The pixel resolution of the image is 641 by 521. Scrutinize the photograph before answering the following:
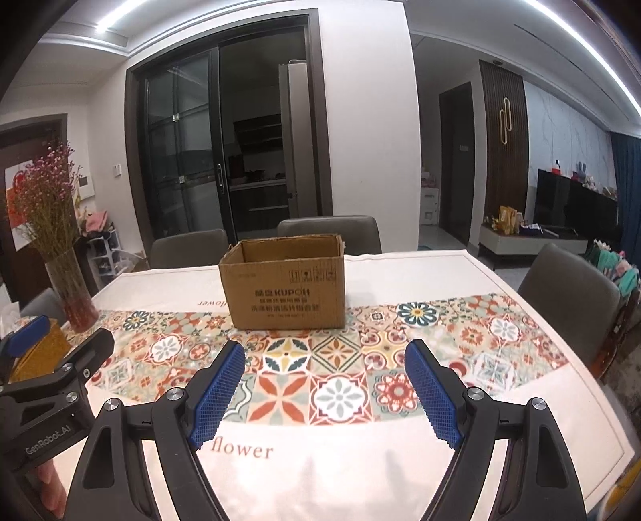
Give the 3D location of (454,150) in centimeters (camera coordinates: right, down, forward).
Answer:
(187.8, -182.3, 287.7)

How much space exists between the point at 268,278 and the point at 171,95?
1886 millimetres

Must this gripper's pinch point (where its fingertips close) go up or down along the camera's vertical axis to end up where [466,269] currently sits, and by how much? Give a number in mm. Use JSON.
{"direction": "up", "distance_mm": 57}

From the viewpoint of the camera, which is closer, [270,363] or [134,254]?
[270,363]

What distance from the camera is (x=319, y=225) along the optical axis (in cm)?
86.7

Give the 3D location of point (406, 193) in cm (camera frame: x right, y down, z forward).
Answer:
(53.8, -53.9, 149.3)

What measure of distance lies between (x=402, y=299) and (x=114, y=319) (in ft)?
2.673

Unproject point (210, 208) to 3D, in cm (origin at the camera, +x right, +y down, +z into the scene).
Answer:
(-84.7, -50.2, 165.1)

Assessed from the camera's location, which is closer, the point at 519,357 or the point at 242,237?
the point at 519,357

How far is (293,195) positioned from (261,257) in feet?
4.307

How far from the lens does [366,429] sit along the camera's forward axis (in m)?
0.284

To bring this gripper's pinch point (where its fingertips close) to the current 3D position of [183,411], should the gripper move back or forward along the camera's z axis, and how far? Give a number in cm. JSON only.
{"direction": "back", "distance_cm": 6.4}

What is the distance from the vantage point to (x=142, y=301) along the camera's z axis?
2.036ft

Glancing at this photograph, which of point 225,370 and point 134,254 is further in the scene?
point 134,254

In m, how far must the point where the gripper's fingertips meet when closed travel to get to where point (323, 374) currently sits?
0.282

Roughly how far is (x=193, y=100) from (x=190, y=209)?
85.6 cm

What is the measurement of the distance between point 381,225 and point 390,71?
1.067 meters

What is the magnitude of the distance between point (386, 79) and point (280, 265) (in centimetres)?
147.3

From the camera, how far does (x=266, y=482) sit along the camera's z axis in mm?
218

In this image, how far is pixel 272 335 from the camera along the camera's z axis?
1.568ft

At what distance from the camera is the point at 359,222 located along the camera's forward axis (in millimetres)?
856

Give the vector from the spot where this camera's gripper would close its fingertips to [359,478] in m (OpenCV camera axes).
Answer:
(0.041, 0.205, 0.091)

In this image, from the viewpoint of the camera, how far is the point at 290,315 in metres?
0.468

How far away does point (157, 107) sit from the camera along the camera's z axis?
124.2cm

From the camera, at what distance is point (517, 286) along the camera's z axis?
6.035ft

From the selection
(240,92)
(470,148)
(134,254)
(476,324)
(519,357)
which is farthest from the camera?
(240,92)

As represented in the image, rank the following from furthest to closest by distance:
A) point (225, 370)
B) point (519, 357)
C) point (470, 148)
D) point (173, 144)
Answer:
point (470, 148), point (173, 144), point (519, 357), point (225, 370)
